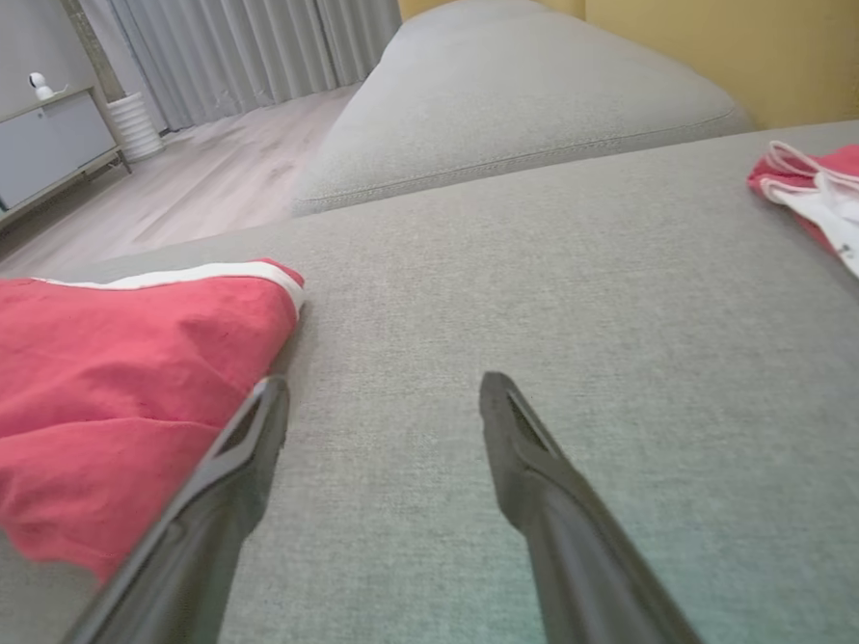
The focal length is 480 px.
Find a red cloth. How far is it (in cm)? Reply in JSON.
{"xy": [92, 379], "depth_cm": 17.3}
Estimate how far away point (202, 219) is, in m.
1.739
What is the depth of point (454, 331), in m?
0.220
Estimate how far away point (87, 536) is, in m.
0.146
